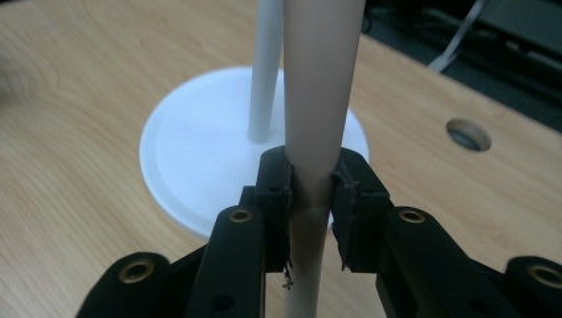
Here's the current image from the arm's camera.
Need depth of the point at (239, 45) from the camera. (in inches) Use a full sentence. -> From the viewpoint of this photo, the point at (239, 45) is 14.8 inches away.
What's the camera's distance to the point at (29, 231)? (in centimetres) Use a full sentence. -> Along the camera's viewing axis, the point at (29, 231) is 20.8 centimetres out.
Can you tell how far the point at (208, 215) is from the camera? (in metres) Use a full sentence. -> The point at (208, 215) is at a depth of 0.219 metres.
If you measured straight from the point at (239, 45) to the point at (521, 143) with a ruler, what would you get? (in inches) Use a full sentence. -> The Euclidean distance from the point at (239, 45) to the point at (521, 143) measures 13.8 inches.
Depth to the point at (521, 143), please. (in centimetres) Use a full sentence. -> Seen from the camera, the point at (521, 143) lies at a depth of 31.6 centimetres.
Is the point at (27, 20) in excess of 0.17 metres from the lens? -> Yes.
